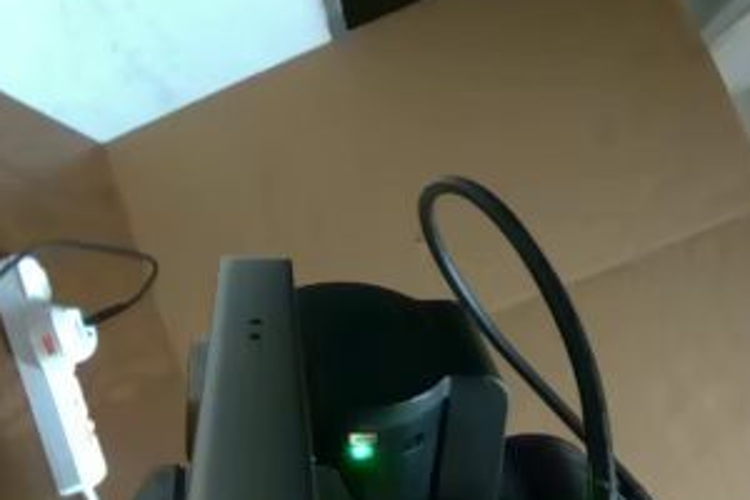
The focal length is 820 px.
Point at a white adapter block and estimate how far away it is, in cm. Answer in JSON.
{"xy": [51, 336], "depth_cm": 66.7}
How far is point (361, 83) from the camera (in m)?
1.056
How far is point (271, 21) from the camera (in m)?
0.948
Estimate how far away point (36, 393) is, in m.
0.673
